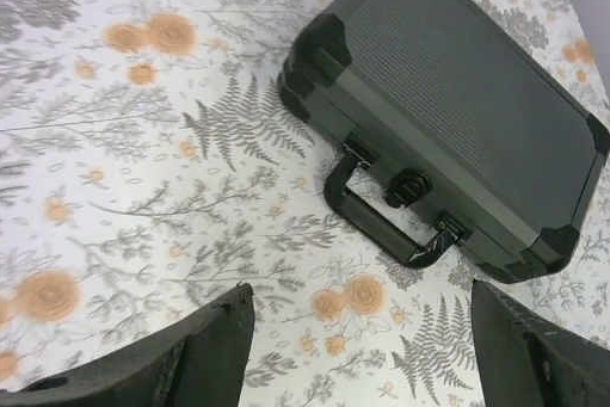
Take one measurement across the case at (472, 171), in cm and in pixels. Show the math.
True span ≈ 32.2 cm
Opposite edges: (314, 19), (567, 263)
Apparent span = √((567 − 314)² + (263 − 19)²) = 351 px
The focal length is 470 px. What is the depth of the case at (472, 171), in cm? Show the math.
Depth = focal length × true span / apparent span = 470 × 32.2 / 351 = 43.1 cm
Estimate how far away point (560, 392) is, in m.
0.083
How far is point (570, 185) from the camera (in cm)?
47.9
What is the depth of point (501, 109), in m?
0.467
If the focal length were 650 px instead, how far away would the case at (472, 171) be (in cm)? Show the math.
Depth = focal length × true span / apparent span = 650 × 32.2 / 351 = 59.6 cm
